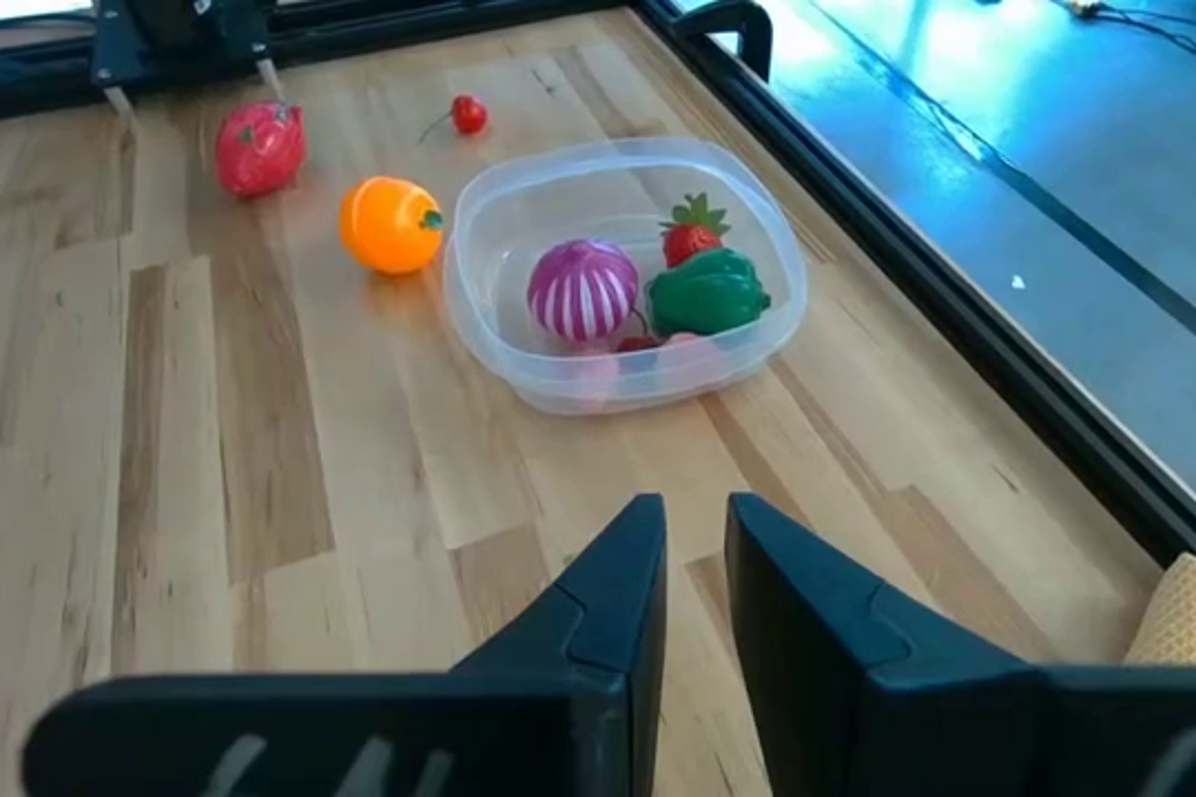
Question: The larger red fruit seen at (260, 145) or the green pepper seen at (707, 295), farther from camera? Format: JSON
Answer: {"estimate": "larger red fruit"}

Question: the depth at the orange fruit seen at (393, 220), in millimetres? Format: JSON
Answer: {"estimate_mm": 387}

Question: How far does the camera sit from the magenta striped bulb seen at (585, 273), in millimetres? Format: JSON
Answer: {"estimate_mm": 351}

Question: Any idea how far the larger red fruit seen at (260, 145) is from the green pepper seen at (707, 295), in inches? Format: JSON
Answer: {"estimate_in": 11.9}

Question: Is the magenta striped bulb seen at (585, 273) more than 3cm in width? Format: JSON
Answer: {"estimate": true}

